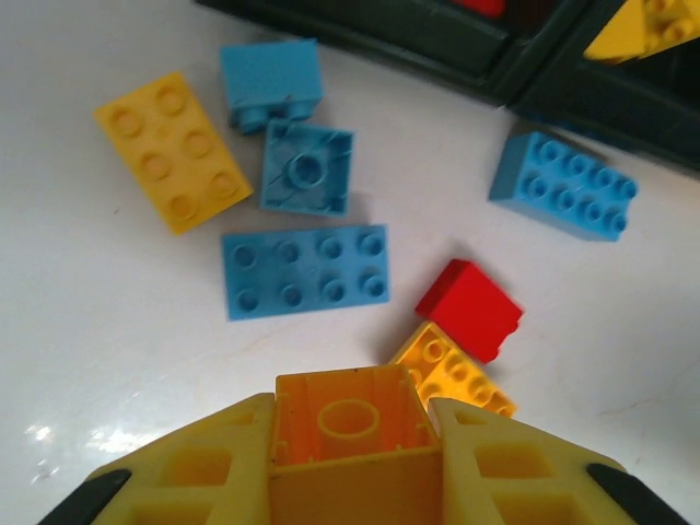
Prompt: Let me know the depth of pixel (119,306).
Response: 0.163 m

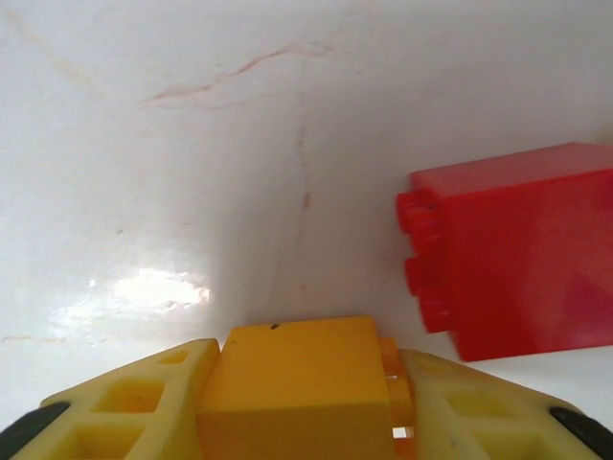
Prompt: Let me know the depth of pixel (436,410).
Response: 0.063 m

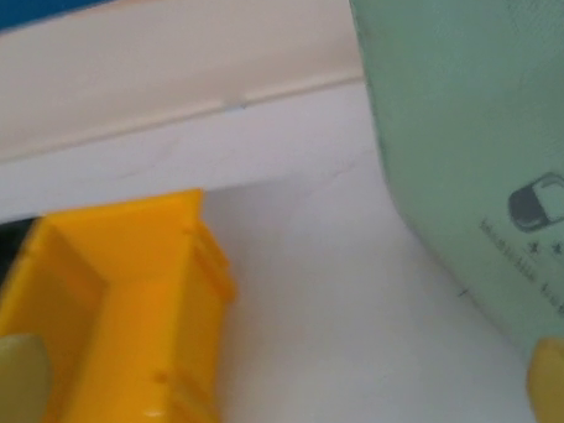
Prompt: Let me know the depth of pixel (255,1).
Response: 0.440 m

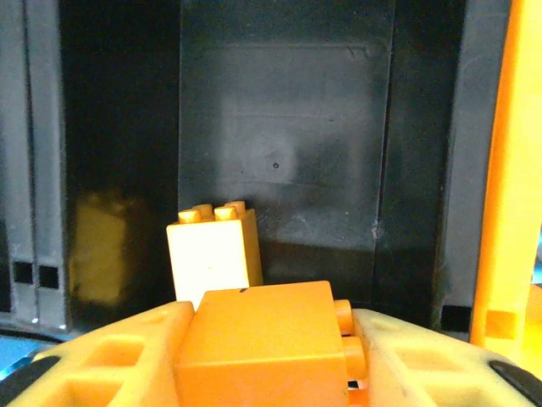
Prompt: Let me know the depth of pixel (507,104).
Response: 0.073 m

